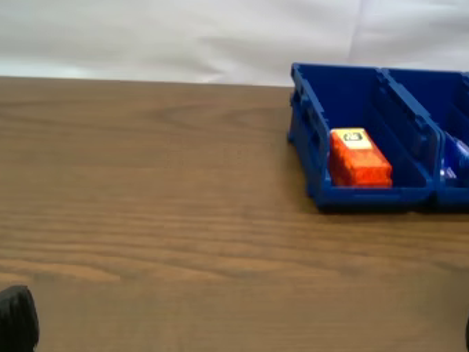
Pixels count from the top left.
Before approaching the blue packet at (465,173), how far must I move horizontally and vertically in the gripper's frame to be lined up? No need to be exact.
right 7 inches, then down 5 inches

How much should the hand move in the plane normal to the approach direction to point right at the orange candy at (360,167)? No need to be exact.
right 3 inches, then down 4 inches

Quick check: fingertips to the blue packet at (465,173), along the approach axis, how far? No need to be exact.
about 12 inches

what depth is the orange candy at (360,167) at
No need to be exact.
about 15 inches

